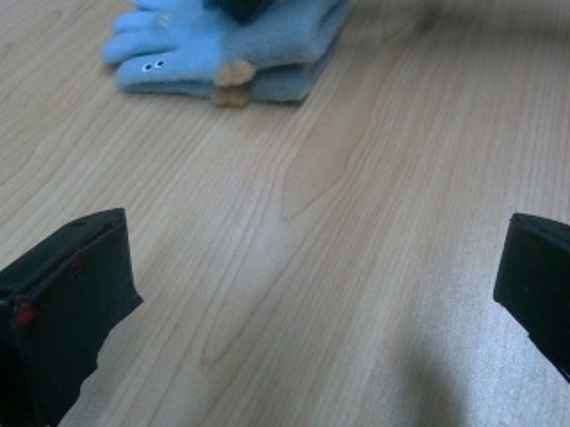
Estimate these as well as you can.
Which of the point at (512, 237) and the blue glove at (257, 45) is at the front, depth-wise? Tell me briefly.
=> Closer: the point at (512, 237)
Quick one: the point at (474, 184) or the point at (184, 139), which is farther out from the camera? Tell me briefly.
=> I'd go with the point at (184, 139).
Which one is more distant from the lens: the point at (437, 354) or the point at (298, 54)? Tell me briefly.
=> That's the point at (298, 54).
